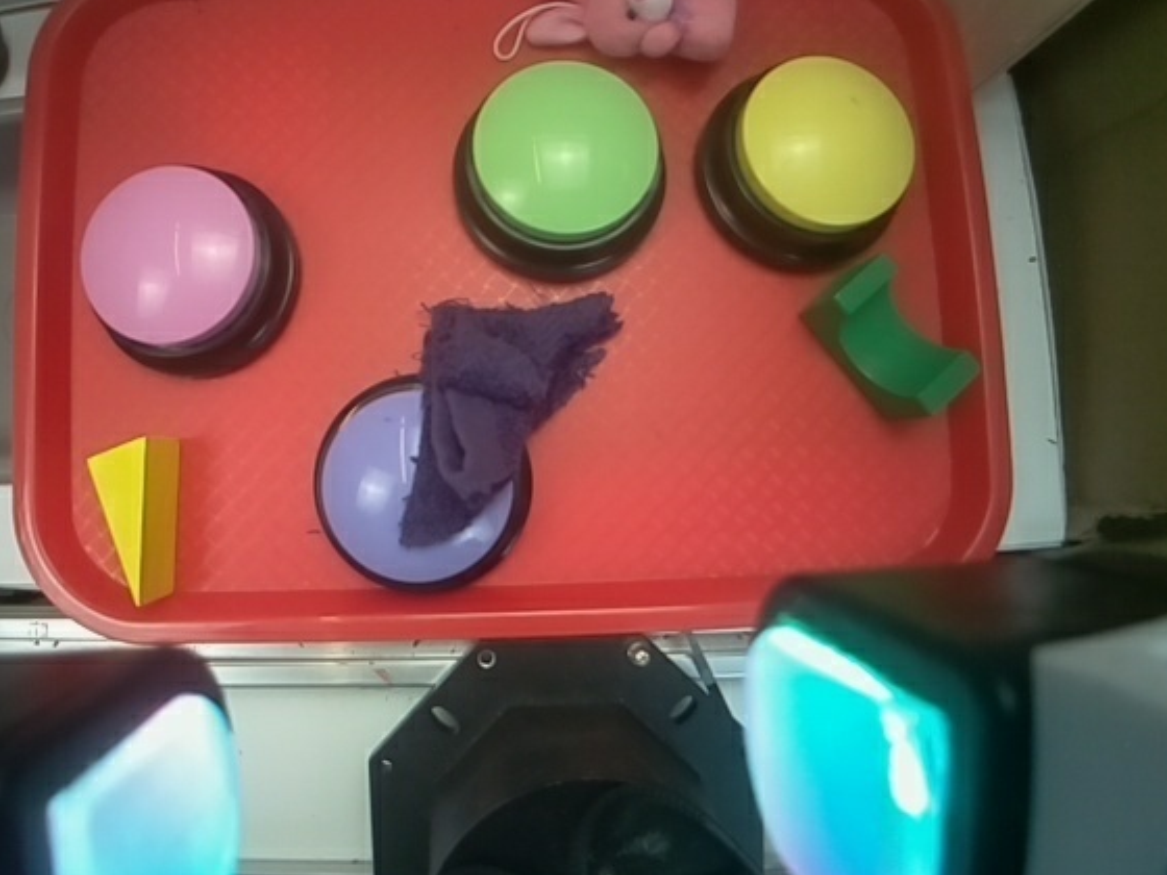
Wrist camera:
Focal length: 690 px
In the frame, which way do you look from the purple button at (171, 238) to find the red tray at (319, 67): down or up? up
Right or left? Which way must the purple button be moved for it to appear horizontally centred in the photo? right
Is the purple button less than 3 centimeters wide? nope
Which way should someone move the red tray at (319, 67) so it appears centred left-to-right in the photo, with the camera unchanged? right
